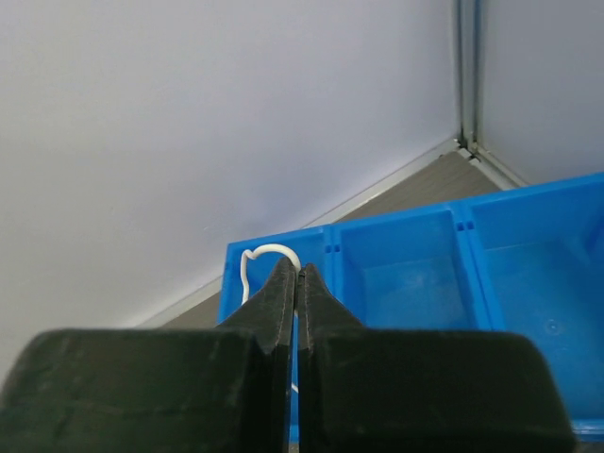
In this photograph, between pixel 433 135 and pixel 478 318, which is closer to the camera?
pixel 478 318

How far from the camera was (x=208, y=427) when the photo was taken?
30 mm

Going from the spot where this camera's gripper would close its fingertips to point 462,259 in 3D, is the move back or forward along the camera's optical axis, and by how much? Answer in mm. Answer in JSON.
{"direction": "forward", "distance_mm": 243}

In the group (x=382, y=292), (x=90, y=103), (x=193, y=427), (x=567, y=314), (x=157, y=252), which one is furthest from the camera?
(x=157, y=252)

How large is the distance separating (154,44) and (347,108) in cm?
25.6

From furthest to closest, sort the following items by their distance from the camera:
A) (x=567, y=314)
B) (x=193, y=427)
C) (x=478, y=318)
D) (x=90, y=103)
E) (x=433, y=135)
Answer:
(x=433, y=135)
(x=567, y=314)
(x=90, y=103)
(x=478, y=318)
(x=193, y=427)

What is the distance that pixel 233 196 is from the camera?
1.782 feet

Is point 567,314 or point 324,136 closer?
point 567,314

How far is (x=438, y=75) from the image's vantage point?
20.96 inches

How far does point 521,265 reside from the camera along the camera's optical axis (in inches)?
18.39

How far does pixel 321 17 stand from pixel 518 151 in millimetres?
349

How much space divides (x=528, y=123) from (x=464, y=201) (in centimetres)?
17.1

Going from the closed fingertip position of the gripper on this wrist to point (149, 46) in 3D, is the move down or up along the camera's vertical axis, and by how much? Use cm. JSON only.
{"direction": "up", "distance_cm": 19.9}

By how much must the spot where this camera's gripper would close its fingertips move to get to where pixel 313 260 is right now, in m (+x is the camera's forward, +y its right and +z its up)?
(0.362, 0.017, -0.030)

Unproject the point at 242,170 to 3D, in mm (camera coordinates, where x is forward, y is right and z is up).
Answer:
(516, -86, 78)

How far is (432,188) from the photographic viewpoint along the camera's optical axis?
1.981 ft

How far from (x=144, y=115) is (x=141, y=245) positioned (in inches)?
8.13

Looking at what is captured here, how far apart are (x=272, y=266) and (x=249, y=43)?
0.29 meters

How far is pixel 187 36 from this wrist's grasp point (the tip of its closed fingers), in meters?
0.33

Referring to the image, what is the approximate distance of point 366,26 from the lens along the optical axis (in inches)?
17.36

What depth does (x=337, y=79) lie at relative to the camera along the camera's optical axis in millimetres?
475

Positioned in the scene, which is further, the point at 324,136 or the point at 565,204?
the point at 324,136

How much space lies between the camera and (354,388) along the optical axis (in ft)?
0.10

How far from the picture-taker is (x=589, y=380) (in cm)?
38.5

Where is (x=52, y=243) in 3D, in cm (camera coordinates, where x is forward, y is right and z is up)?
(47.9, -32.9, -2.3)

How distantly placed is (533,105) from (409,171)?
214 mm

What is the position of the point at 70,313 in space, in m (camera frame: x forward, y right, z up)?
(0.574, -0.366, -0.138)
